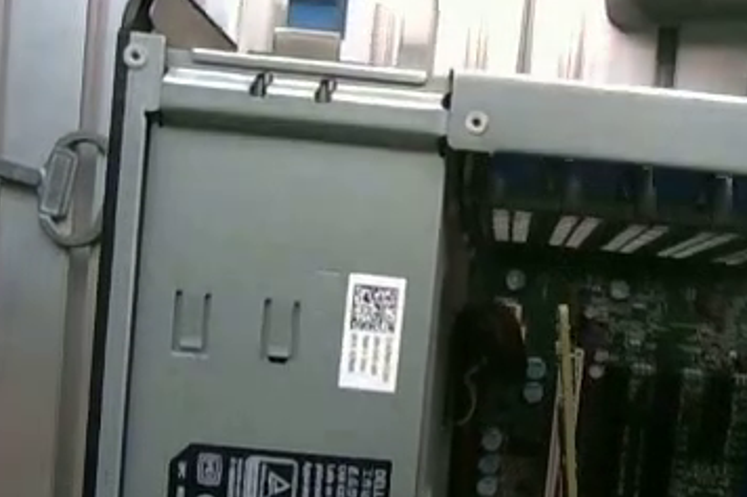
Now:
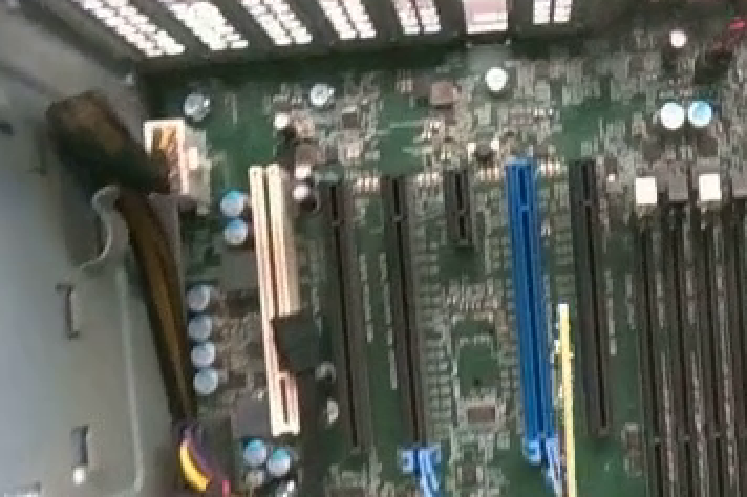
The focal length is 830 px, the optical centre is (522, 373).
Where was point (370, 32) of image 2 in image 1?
[684, 256]
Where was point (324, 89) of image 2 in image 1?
[622, 285]
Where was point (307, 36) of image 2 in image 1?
[633, 250]
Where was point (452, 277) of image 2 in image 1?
[696, 457]
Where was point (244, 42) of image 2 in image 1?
[577, 246]
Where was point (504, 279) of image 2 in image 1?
[737, 465]
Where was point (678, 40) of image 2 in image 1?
out of view
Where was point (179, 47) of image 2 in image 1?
[525, 238]
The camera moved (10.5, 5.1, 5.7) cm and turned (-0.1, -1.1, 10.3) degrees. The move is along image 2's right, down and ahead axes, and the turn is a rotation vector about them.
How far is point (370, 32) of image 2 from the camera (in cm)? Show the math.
Same point in image 1: (684, 256)
Lens distortion: small
Corrected for the turn = (684, 256) rotated by (0.1, 1.1, -10.3) degrees = (677, 225)
Shift in x = 677 - 370 = 307 px
Pixels from centre = 677 - 522 = 155 px
Depth = (focal length * move right - pixels from centre * move ahead) / shift = (830 * 10.5 - 155 * 5.7) / 307 = (8715 - 883.5) / 307 = 7831.5 / 307 = 25.5 cm
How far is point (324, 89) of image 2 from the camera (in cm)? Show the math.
Same point in image 1: (622, 285)
Lens distortion: small
Corrected for the turn = (622, 285) rotated by (0.1, 1.1, -10.3) degrees = (621, 265)
Shift in x = 621 - 324 = 297 px
Pixels from centre = 621 - 522 = 99 px
Depth = (focal length * move right - pixels from centre * move ahead) / shift = (830 * 10.5 - 99 * 5.7) / 297 = (8715 - 564.3) / 297 = 8150.7 / 297 = 27.4 cm
